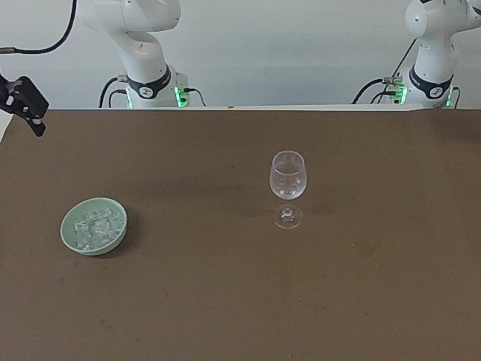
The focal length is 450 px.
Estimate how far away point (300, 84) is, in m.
1.96
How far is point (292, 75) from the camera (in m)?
1.94
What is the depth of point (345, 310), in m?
0.92
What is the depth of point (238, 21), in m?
1.70
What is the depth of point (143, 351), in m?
0.86
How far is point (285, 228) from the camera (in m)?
1.02
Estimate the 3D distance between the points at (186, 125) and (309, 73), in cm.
87.7
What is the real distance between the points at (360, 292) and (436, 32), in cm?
67.0
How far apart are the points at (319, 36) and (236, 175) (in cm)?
91.3
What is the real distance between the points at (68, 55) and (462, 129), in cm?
152.7
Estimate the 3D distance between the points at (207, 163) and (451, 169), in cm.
60.7
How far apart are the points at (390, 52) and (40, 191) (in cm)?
138.6
